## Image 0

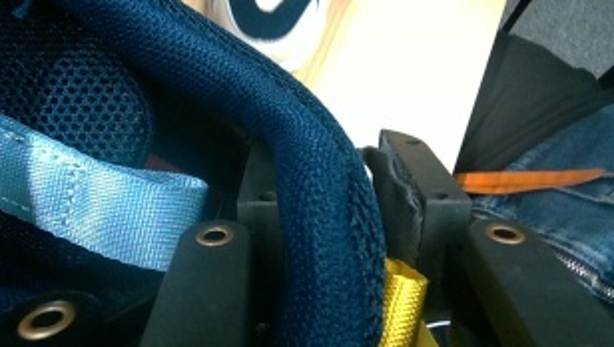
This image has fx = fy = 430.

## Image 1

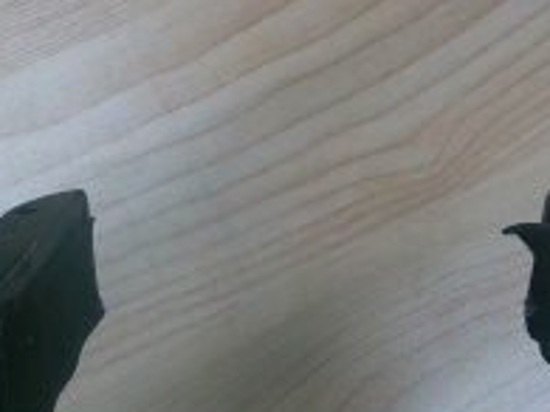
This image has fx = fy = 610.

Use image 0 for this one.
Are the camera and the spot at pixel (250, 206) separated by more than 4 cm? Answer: yep
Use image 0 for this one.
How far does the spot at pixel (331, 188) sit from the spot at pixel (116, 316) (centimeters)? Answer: 4.1 cm
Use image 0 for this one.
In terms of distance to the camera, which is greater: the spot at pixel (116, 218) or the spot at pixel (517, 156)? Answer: the spot at pixel (517, 156)
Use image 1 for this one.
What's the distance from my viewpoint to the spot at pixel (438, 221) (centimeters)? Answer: 16.3 cm
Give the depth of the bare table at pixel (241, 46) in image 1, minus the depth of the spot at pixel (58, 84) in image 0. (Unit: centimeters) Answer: 8.0 cm
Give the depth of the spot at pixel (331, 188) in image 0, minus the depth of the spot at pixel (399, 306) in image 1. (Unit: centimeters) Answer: -7.6 cm
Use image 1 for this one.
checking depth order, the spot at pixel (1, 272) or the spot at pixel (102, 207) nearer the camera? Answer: the spot at pixel (1, 272)
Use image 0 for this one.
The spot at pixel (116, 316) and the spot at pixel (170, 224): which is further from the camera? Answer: the spot at pixel (170, 224)
